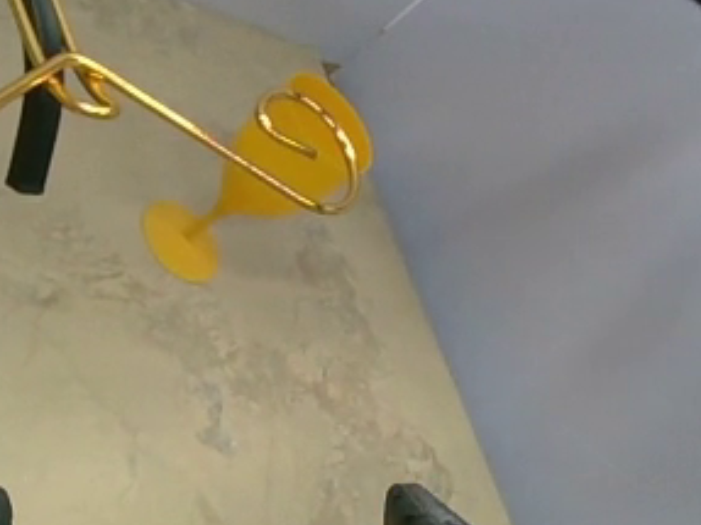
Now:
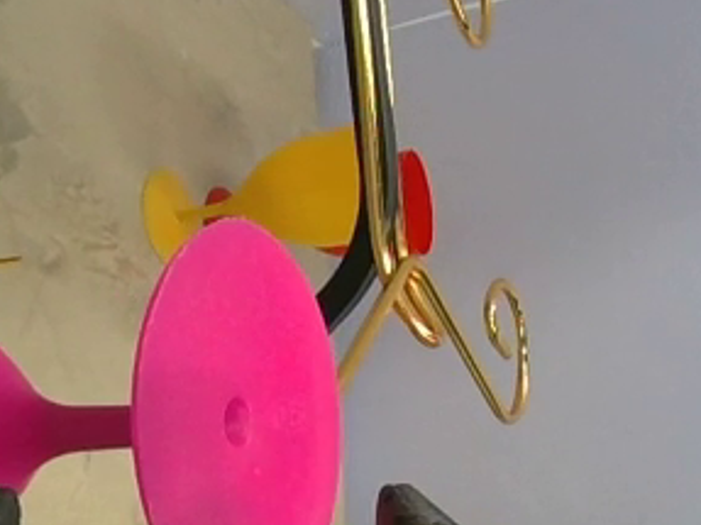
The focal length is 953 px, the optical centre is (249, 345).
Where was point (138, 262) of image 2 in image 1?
[151, 284]
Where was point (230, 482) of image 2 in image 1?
out of view
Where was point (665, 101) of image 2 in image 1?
out of view
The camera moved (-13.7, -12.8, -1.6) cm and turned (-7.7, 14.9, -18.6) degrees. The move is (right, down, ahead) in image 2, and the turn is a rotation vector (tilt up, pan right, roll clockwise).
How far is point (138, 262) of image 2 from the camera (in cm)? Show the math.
In image 1: (151, 284)
Lens distortion: small
With the camera's turn undone = (151, 284) rotated by (7.7, -14.9, 18.6) degrees = (-64, 74)
Parallax in x = -64 − 138 = -202 px
Pixels from centre = -64 − 249 = -313 px
Depth = (focal length × move right − pixels from centre × move ahead) / parallax = (953 × (-13.7) − (-313) × (-1.6)) / (-202) = (-13056.1 − 500.8) / (-202) = -13556.9 / (-202) = 67.1 cm
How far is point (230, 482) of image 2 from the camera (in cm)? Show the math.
In image 1: out of view, so can't triangulate
Depth by eye ≈ 17.2 cm
